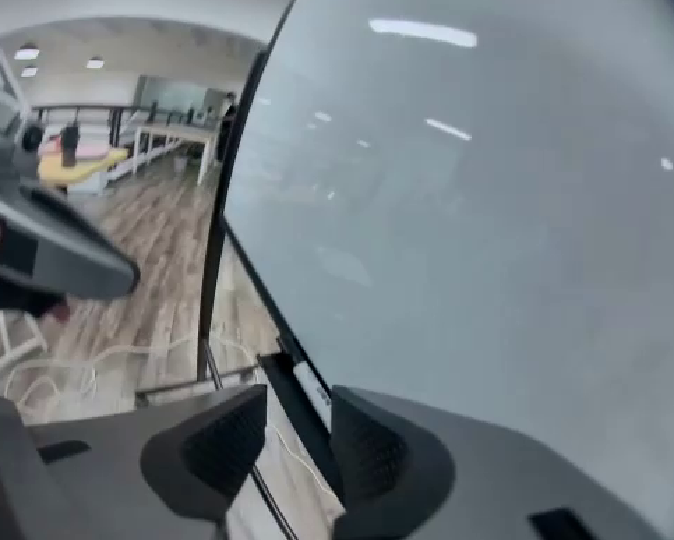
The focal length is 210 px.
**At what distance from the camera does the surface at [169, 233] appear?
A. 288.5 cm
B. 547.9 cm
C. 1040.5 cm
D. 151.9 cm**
D. 151.9 cm

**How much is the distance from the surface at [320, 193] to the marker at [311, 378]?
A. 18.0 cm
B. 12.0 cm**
A. 18.0 cm

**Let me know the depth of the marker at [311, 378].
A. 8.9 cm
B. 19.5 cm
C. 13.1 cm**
B. 19.5 cm

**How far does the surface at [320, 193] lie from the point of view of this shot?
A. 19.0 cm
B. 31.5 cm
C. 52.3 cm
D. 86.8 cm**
A. 19.0 cm

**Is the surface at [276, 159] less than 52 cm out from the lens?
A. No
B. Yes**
B. Yes

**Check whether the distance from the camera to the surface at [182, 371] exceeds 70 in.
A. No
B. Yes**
A. No

